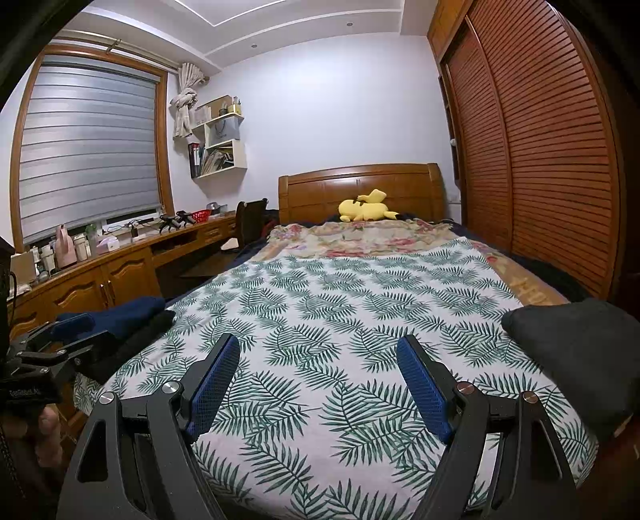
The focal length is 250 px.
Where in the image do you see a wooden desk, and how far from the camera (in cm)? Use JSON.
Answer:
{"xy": [120, 263], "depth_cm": 100.1}

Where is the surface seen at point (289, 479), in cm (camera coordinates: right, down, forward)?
(-3.8, 25.5, 22.4)

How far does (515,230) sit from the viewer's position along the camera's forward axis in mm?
882

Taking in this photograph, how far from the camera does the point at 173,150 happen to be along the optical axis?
1.76 metres

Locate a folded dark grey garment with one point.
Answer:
(576, 352)

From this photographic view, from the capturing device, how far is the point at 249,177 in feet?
7.18

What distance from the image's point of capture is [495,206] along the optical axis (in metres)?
1.07

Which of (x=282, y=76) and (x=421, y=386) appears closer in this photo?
(x=421, y=386)

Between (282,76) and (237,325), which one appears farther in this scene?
(282,76)

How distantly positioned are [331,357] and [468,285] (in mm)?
506

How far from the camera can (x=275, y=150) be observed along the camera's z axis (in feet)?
6.78

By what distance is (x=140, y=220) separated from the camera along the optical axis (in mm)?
1516

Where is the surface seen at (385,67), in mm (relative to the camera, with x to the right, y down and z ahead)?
(581, -1834, 1621)

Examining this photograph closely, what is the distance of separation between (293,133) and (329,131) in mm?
326

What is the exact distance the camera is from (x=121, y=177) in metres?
1.30

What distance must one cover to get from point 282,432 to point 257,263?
1.07 meters

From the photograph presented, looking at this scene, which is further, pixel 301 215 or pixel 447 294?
pixel 301 215

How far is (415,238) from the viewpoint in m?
1.41

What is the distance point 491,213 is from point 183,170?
8.083ft
